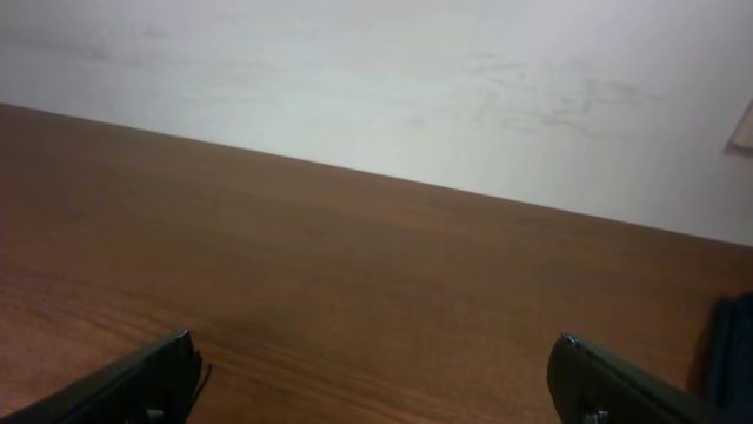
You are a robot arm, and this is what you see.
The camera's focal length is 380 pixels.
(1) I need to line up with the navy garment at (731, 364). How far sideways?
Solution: Roughly 0.309 metres to the right.
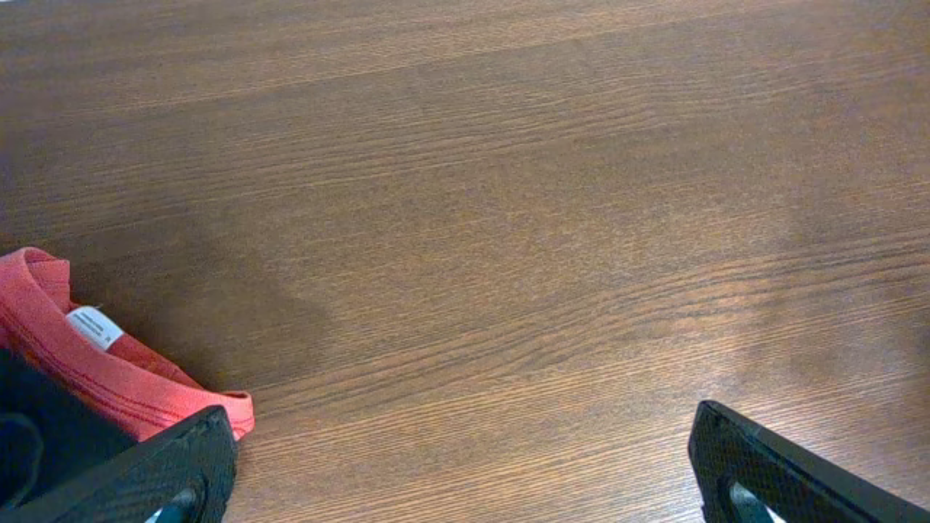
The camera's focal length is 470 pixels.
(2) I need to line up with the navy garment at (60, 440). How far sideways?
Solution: Roughly 0.182 metres to the left.
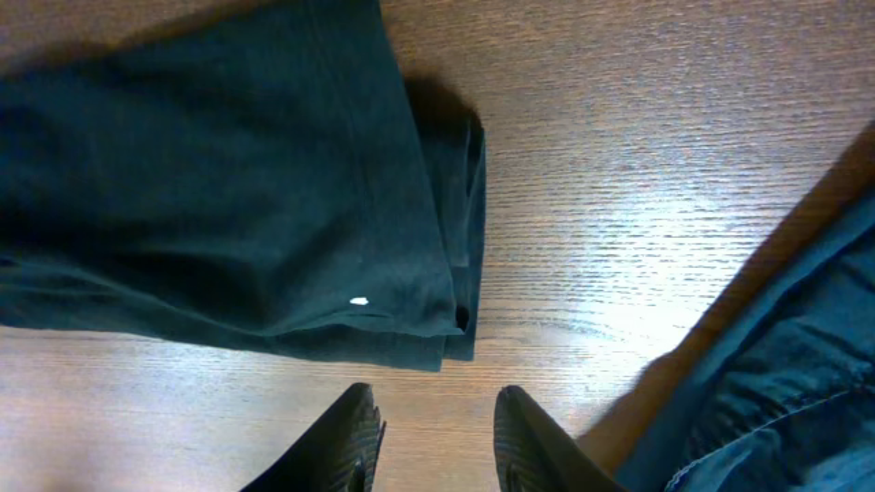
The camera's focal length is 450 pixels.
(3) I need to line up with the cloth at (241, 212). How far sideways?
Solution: Roughly 0.080 metres to the left.
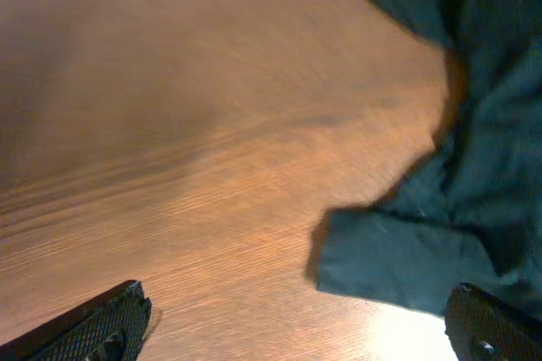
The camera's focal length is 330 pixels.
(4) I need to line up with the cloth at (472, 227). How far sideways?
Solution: Roughly 0.137 metres to the right.
